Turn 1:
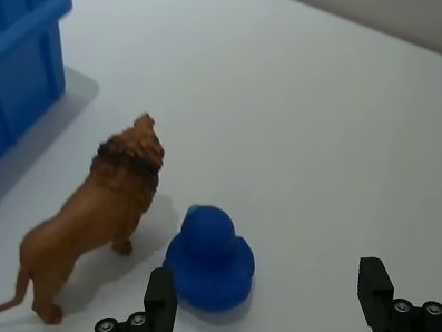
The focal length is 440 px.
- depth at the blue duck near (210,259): 220 millimeters
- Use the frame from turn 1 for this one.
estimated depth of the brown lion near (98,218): 207 millimeters
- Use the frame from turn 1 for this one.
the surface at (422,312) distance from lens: 142 millimeters
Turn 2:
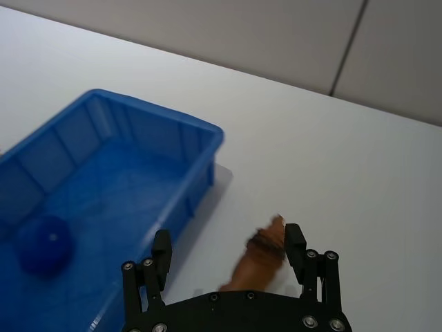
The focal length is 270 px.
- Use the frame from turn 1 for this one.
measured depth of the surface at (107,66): 346 millimeters
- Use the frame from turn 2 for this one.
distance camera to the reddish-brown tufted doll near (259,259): 217 millimeters
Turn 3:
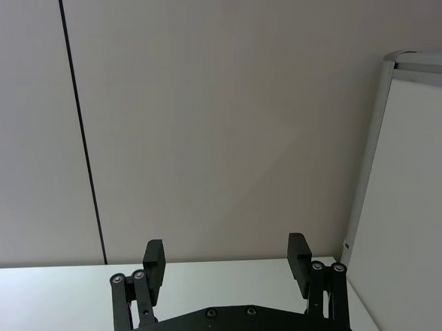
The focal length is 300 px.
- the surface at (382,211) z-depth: 421 millimeters
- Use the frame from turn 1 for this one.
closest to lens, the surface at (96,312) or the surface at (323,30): the surface at (96,312)
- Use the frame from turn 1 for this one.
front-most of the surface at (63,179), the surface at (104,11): the surface at (63,179)
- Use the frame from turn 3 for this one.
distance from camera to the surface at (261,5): 389 millimeters
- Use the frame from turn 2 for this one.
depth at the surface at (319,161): 357 millimeters
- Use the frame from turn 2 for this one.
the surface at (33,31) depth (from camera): 566 millimeters
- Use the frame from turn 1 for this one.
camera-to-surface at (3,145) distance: 274 millimeters
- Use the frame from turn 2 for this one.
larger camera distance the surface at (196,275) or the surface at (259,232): the surface at (196,275)
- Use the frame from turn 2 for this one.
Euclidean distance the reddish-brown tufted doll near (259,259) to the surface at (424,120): 371 millimeters
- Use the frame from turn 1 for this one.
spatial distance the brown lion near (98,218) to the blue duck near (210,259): 57 millimeters
